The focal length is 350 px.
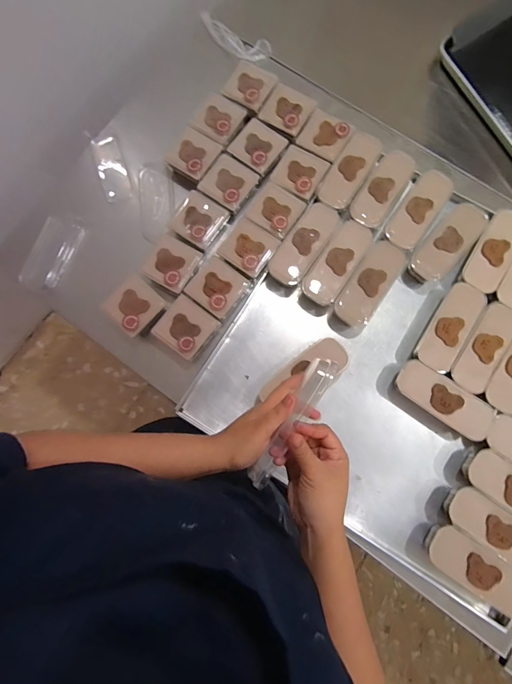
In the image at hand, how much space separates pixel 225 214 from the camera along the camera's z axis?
63.3cm

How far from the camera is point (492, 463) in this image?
21.45 inches

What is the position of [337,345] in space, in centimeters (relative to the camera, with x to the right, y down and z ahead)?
(13.4, 0.6, 58.9)

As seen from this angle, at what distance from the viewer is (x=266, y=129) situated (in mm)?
657

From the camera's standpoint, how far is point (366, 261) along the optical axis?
61.0 cm

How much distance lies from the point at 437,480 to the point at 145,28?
1386mm

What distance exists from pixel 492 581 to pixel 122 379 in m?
1.183

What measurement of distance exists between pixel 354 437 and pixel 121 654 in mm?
488

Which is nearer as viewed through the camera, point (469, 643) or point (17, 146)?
point (17, 146)

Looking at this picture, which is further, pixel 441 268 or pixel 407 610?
pixel 407 610

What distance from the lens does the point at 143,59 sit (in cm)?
109.6

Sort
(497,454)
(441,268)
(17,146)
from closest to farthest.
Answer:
(497,454) < (441,268) < (17,146)

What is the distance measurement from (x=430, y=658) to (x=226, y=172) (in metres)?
1.509

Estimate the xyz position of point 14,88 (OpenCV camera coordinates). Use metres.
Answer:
(-0.598, -0.626, 0.878)

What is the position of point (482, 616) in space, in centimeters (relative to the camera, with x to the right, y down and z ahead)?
(34.4, 41.6, 54.0)

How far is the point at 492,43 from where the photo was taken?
652 millimetres

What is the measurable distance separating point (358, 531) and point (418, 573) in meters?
0.103

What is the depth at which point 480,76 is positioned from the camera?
67.9cm

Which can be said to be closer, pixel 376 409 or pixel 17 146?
pixel 376 409

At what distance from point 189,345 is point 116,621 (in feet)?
1.387

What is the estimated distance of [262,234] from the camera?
2.036ft

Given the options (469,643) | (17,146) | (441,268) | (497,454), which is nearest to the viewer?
(497,454)

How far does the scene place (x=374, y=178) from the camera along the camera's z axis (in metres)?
0.635
